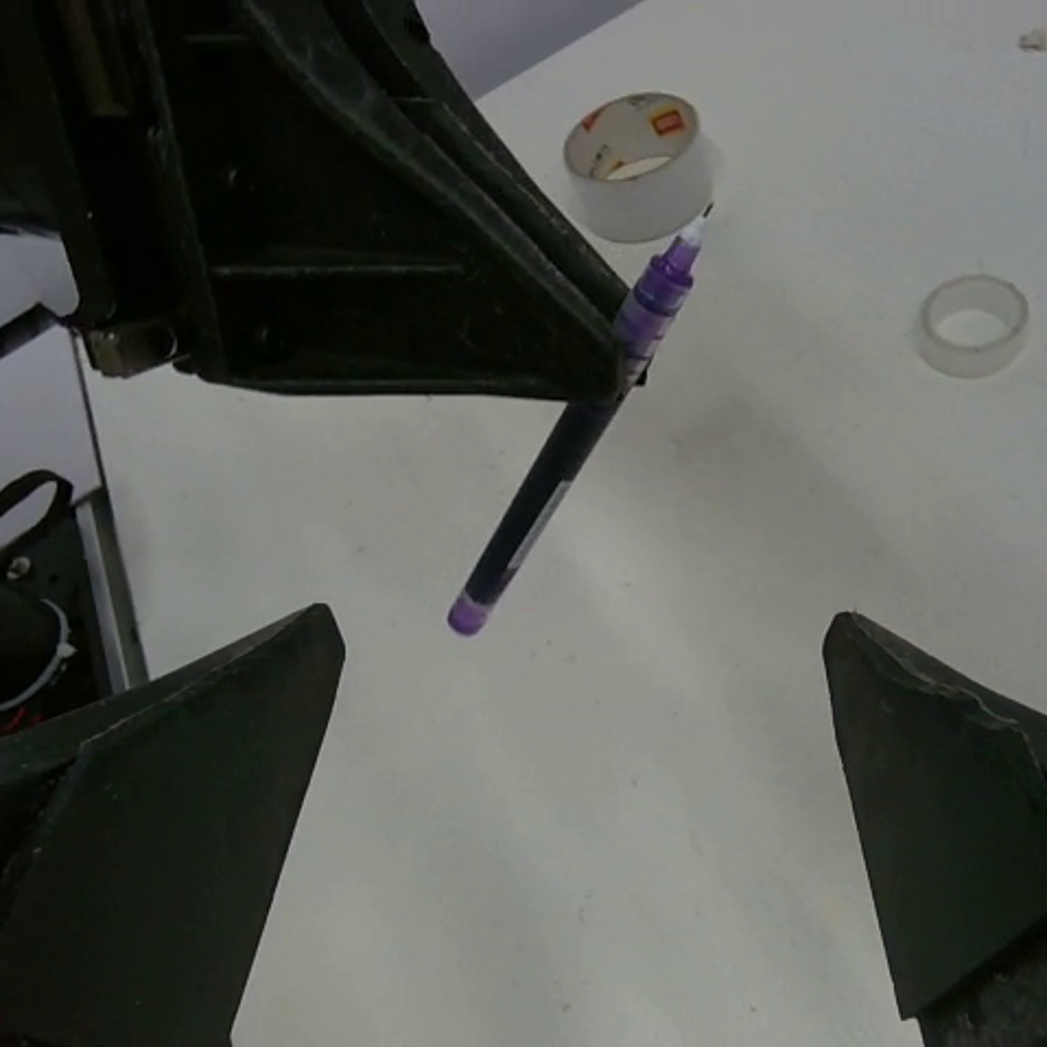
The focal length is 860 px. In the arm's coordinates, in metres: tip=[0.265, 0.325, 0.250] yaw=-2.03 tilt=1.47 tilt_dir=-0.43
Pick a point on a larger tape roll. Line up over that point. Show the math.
Larger tape roll: at (639, 206)
Going straight down, the gripper lands at: (744, 888)
Offset right in the picture: about -0.029 m
Offset up in the picture: about 0.372 m
Picture right, in the arm's axes = (cos(yaw), sin(yaw)) = (cos(-2.03), sin(-2.03)) = (-0.443, -0.896)
Picture up, in the arm's axes = (-sin(yaw), cos(yaw)) = (0.896, -0.443)
Move = offset right * picture right + offset up * picture up = -0.029 * (-0.443, -0.896) + 0.372 * (0.896, -0.443) = (0.346, -0.139) m
New position = tip + move = (0.265, 0.325) + (0.346, -0.139) = (0.611, 0.186) m
Length of the move = sqrt(0.346^2 + (-0.139)^2) = 0.373 m
Already lined up (within 0.02 m)? 0.373 >= 0.02, so no
